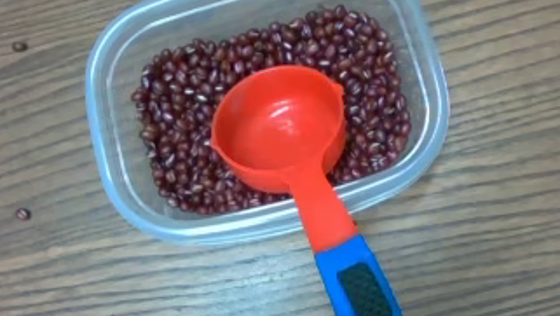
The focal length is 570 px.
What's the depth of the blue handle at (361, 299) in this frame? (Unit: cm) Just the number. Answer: 20.8
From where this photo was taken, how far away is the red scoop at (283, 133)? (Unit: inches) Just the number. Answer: 11.5
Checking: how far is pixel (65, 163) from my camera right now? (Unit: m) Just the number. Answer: 0.337
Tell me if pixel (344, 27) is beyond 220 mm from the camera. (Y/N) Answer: Y
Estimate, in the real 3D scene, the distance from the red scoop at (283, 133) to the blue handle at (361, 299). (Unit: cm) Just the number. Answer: 10.9
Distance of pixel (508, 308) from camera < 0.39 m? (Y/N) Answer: Y
